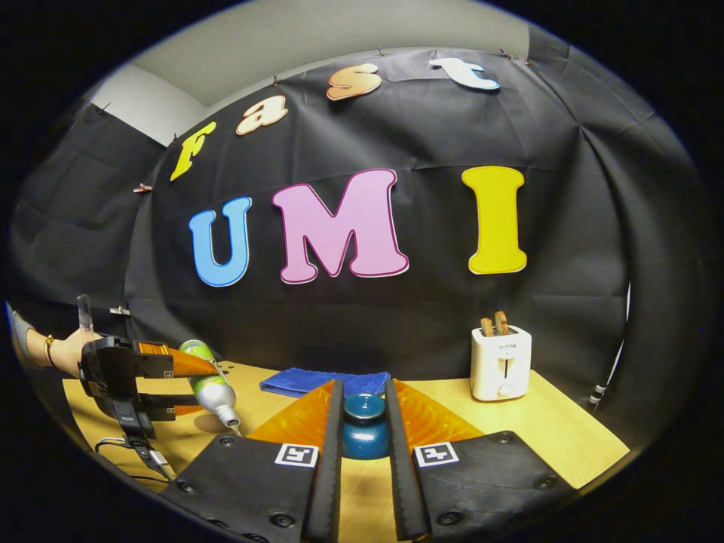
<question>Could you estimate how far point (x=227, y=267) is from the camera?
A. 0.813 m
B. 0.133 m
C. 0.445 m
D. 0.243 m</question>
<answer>A.</answer>
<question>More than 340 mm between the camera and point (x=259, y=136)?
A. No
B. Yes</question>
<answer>B.</answer>
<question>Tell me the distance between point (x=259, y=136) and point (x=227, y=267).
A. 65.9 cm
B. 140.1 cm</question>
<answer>A.</answer>
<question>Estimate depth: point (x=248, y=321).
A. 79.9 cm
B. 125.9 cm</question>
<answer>A.</answer>
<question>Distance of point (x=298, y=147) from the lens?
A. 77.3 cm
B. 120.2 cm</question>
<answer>A.</answer>
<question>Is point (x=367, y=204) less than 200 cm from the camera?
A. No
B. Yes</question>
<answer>B.</answer>
